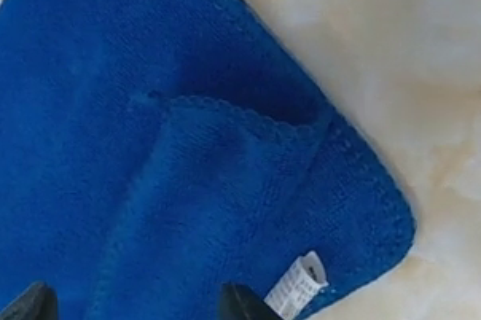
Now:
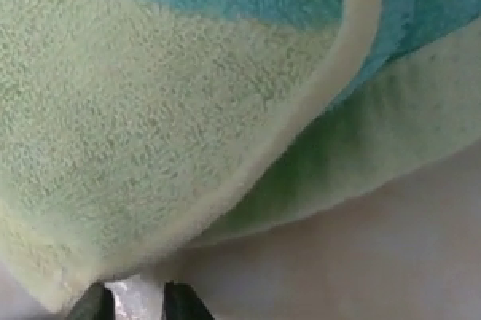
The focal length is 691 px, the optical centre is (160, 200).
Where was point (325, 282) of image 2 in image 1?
out of view
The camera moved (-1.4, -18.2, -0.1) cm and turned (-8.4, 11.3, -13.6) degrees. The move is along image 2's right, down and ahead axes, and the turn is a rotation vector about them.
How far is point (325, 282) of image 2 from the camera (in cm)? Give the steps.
Match in image 1: out of view, so can't triangulate
Estimated depth ≈ 13.8 cm
